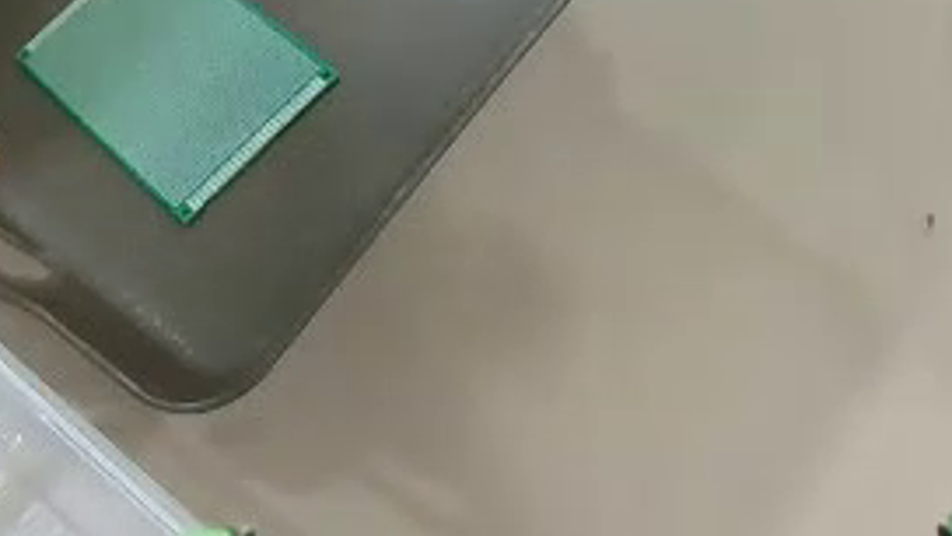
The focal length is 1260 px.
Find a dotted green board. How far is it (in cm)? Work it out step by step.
Location: (159, 57)
Opposite edges: (102, 142), (243, 1)
Size in the image = sqrt((243 - 102)**2 + (142 - 1)**2) = 199 px
Actual size ~ 8.7 cm
Depth = focal length * actual size / size in the image = 1260 * 8.7 / 199 = 55.1 cm
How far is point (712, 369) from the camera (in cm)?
60.2
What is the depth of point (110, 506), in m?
0.565
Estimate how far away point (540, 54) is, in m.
0.682
